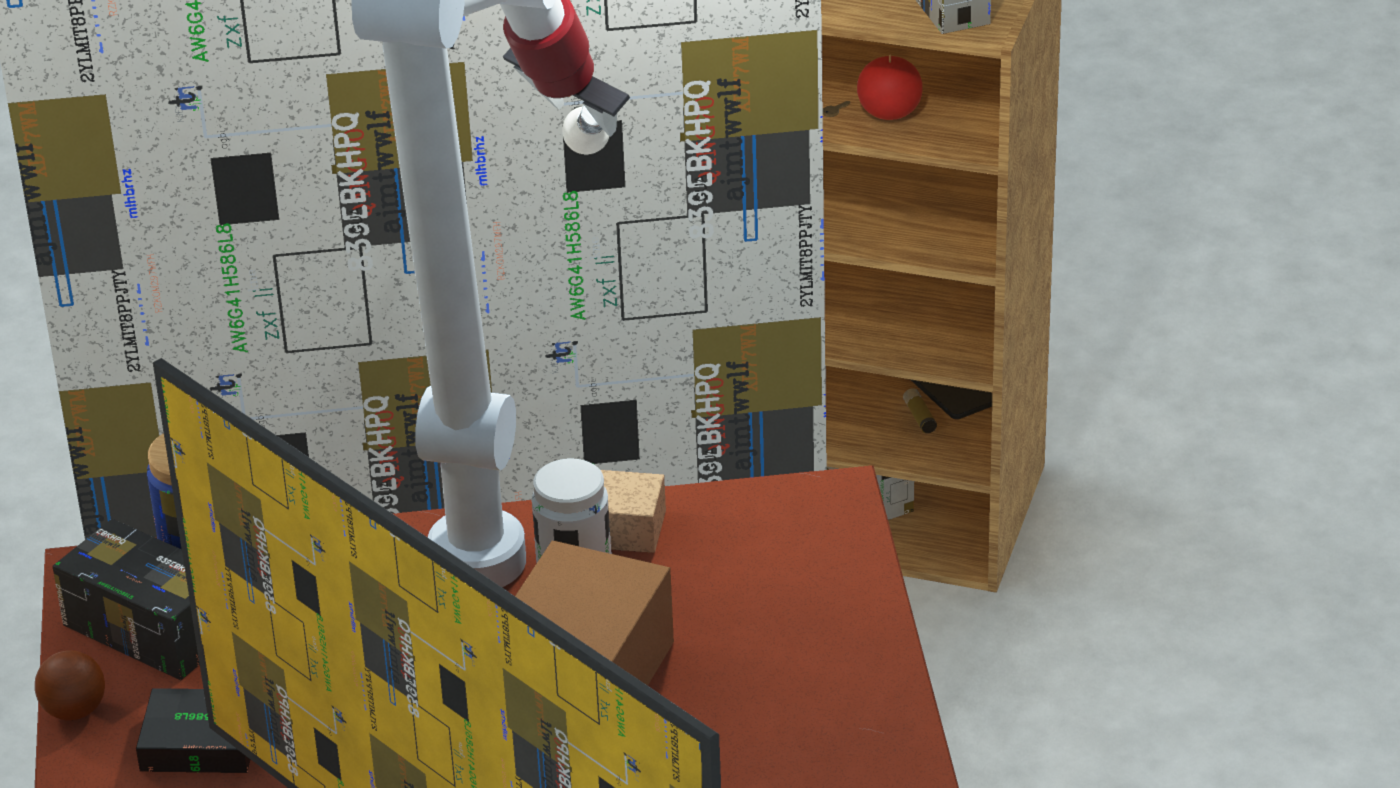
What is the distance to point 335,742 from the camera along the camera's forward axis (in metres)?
2.567

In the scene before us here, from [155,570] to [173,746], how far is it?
0.587ft

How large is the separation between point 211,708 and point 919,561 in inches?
71.55

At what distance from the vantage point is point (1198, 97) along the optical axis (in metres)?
5.272

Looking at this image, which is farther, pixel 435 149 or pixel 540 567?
pixel 540 567

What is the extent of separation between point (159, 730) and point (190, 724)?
2.5cm

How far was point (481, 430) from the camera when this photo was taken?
286.2cm

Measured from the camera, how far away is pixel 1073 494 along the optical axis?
14.812 ft

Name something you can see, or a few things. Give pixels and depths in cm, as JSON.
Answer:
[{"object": "ball", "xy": [69, 685], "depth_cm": 280.7}]

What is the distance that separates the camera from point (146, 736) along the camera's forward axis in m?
2.786

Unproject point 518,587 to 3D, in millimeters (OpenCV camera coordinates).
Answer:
(-155, 165, 2961)

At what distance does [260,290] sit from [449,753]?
0.983m

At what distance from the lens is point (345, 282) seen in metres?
3.332

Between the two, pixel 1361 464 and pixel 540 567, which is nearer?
pixel 540 567

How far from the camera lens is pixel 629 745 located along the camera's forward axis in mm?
2248

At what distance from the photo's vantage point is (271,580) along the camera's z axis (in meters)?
2.525

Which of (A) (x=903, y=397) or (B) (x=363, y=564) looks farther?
(A) (x=903, y=397)

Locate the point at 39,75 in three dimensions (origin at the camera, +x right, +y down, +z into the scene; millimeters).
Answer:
(-599, -289, 3156)
